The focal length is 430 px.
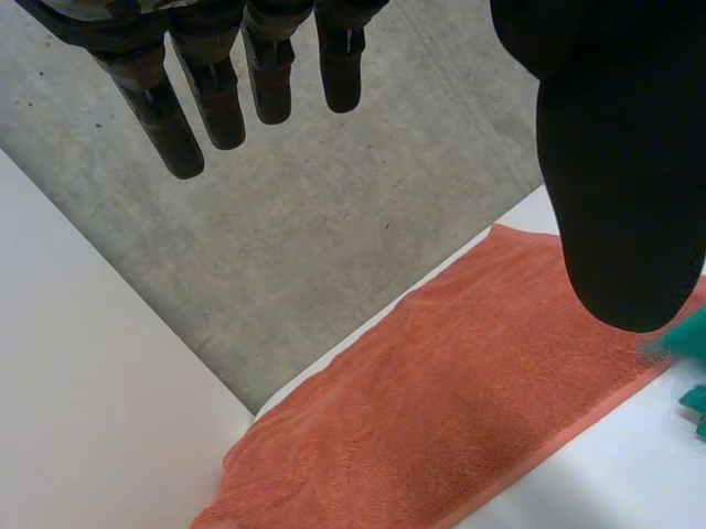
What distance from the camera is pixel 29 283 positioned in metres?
0.467

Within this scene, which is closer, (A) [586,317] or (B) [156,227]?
(A) [586,317]

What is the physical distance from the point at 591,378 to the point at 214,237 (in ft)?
1.747

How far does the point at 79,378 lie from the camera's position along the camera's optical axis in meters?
0.438

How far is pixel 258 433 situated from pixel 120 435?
0.446ft

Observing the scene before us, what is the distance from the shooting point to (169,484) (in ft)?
1.436

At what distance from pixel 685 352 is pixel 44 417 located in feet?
1.597

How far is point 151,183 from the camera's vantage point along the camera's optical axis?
0.628 meters

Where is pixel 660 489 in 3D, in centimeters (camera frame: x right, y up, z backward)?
(15.0, -10.9, -21.0)

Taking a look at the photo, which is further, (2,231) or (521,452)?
(2,231)

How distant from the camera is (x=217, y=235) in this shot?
2.135ft

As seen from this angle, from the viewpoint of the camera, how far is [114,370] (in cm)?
48.8

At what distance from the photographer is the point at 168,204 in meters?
0.636

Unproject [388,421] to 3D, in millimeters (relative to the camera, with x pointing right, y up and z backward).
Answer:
(31, -139, -391)

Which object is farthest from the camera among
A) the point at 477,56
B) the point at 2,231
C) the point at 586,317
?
the point at 477,56

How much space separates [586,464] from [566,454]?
13 mm

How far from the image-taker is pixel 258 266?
2.182 feet

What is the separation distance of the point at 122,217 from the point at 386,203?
392 mm

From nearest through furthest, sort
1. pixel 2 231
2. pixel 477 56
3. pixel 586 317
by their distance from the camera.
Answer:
pixel 586 317 < pixel 2 231 < pixel 477 56

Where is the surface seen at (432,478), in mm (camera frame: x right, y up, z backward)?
(55, -148, -301)

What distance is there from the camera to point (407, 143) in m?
0.649

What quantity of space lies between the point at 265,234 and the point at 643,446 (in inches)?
21.10

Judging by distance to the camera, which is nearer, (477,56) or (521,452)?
(521,452)
